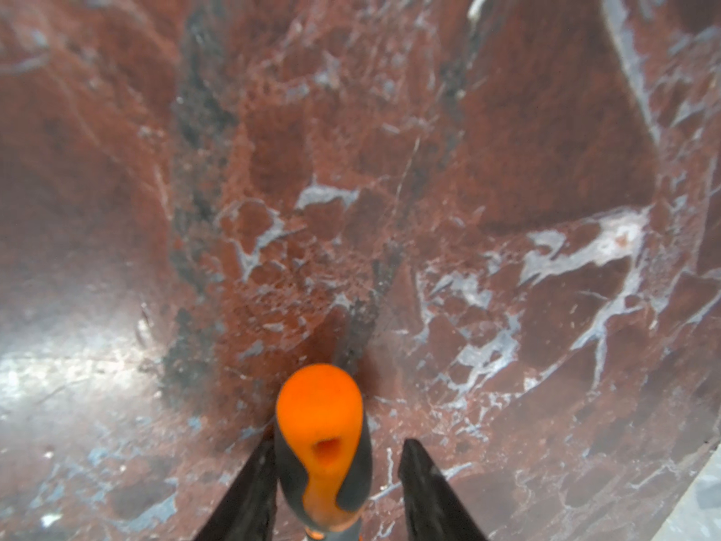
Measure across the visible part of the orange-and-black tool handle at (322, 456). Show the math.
Physical span ≈ 2.4 cm
Edge pixels: (275, 456), (371, 456)
Span in the image = 371 - 275 = 96 px
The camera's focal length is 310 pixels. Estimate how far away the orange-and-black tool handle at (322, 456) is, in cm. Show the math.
Depth = focal length × physical span / span in the image = 310 × 2.4 / 96 = 7.8 cm
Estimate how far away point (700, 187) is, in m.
0.11
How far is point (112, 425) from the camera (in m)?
0.08
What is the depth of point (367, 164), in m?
0.07
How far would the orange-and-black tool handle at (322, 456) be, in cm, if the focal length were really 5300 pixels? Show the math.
Depth = focal length × physical span / span in the image = 5300 × 2.4 / 96 = 132.5 cm
